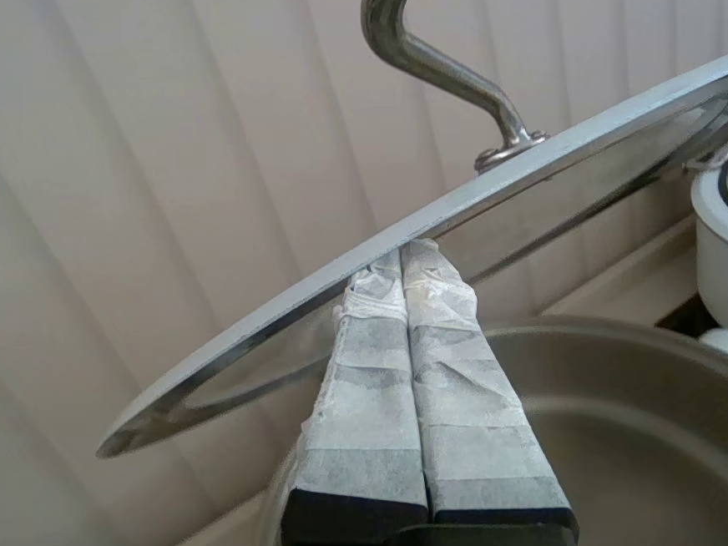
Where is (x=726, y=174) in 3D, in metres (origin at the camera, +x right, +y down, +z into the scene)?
(0.327, -0.089, 0.489)

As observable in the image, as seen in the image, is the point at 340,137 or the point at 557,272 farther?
the point at 557,272

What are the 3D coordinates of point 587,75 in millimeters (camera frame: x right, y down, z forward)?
(200, -177, 489)

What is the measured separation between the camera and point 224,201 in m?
0.380

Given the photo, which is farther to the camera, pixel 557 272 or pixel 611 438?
pixel 557 272

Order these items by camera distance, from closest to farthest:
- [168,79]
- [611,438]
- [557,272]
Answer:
[168,79] → [611,438] → [557,272]

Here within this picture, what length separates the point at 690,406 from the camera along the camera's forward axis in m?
0.351

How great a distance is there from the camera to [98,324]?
1.205 feet

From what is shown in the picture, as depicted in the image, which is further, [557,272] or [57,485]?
[557,272]

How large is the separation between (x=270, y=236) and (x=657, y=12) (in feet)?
1.348

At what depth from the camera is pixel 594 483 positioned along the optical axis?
1.271 ft

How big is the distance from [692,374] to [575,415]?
0.094 metres

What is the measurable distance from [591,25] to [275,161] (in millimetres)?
305

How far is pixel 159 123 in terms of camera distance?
13.47 inches

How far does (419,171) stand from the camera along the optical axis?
0.444 meters

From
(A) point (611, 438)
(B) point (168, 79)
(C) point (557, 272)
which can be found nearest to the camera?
(B) point (168, 79)

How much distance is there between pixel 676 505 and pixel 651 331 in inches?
4.57

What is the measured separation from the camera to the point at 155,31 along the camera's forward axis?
1.058 feet

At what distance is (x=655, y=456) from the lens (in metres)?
0.372

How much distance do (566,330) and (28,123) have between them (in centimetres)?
37.4

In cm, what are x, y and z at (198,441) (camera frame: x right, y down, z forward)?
(-13.4, 13.6, 43.0)

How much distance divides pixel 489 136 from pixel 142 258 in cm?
29.5

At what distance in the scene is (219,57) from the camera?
345mm
